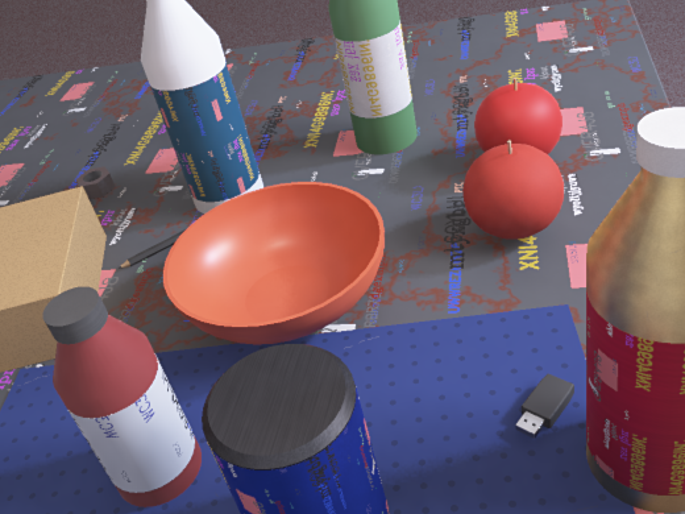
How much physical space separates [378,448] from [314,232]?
0.684ft

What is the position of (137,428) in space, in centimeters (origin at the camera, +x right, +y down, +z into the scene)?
(-11.2, 9.4, 41.1)

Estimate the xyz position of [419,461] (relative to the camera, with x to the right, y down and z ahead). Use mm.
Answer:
(44, 118, 440)

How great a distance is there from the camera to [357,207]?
57.8 cm

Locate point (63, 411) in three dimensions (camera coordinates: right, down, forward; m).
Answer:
(-0.196, 0.109, 0.524)

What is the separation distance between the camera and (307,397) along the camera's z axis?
0.35m

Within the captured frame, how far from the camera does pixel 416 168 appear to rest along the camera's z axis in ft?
2.24

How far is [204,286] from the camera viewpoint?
0.57 metres

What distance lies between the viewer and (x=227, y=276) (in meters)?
0.59

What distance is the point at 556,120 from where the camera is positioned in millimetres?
619

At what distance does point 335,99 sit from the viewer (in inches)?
32.30

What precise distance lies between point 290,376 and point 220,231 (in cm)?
26.6

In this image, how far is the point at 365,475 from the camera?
1.192 ft

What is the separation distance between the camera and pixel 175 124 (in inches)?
24.80
